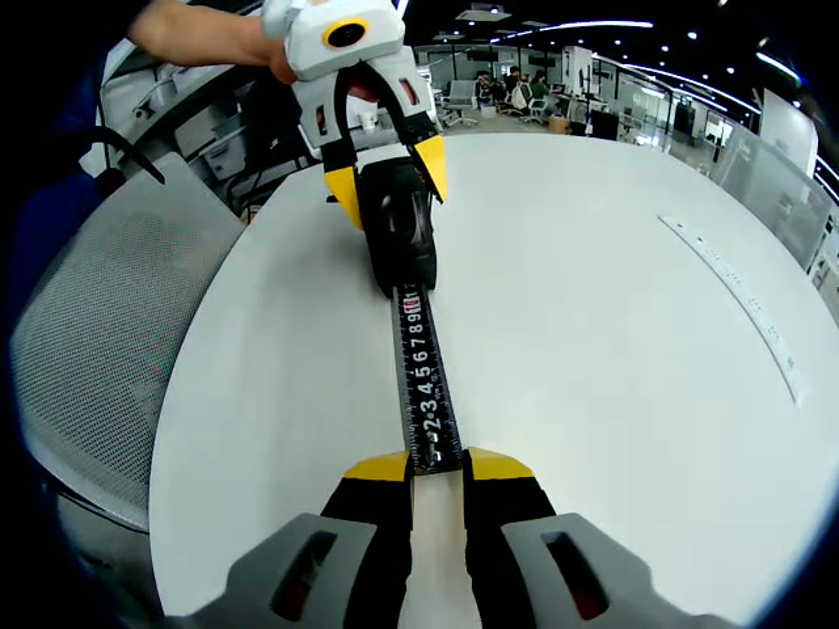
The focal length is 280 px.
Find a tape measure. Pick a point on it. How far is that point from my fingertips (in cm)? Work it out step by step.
Where the fingertips would meet: pixel (437, 448), depth ~ 12.5 cm
Tape measure: pixel (433, 439), depth ~ 11.5 cm
Ahead = object depth - fingertip depth = 11.5 - 12.5 = -1.0 cm
Right of the fingertips ~ -0.2 cm
Down from the fingertips ~ -0.9 cm
Total distance = sqrt(ahead**2 + right**2 + down**2) = sqrt((-1.0)**2 + (-0.2)**2 + (-0.9)**2) = 1.4 cm
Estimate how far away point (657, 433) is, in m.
0.108
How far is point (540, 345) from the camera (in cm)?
15.8
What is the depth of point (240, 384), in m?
0.164
